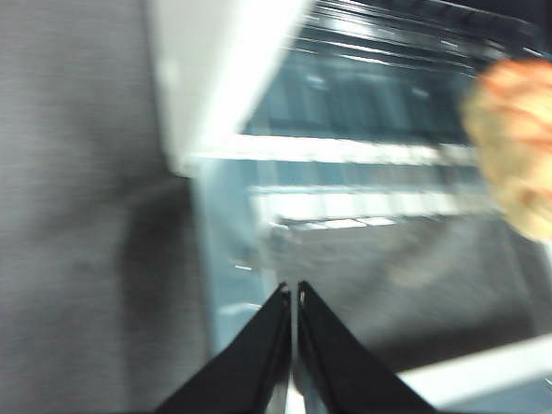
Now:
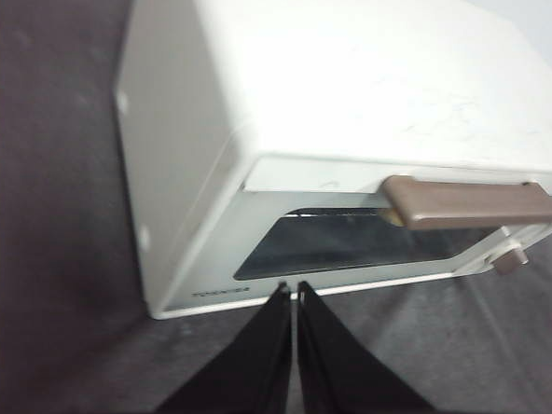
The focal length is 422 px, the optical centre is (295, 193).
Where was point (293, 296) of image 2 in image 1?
on the gripper
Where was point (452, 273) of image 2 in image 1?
hidden
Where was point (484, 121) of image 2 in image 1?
out of view
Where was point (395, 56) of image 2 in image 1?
out of view
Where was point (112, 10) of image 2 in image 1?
out of view
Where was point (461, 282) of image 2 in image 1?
hidden
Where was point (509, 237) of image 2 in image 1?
out of view
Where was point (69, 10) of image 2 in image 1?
out of view
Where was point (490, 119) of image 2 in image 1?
out of view
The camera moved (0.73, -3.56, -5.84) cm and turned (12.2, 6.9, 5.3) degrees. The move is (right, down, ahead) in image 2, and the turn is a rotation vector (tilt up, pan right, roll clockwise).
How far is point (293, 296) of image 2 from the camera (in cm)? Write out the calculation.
Match in image 1: it moves with the camera, so can't triangulate
Depth ≈ 10.6 cm
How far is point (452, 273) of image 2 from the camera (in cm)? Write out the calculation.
Match in image 1: hidden, so can't triangulate
Depth ≈ 44.4 cm
